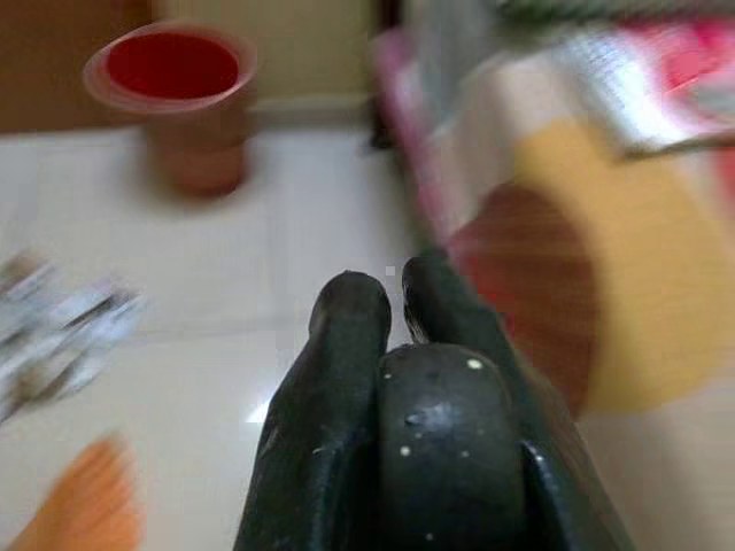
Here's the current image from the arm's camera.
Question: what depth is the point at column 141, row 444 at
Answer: 80.8 centimetres

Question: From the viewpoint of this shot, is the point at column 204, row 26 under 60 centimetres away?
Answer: no

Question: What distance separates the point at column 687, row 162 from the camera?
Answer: 46.6 centimetres

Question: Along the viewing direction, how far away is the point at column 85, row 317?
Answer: 91.9 centimetres

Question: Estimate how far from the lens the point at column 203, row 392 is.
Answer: 86.0 centimetres

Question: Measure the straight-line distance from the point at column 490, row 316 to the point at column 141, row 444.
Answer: 88.9 centimetres

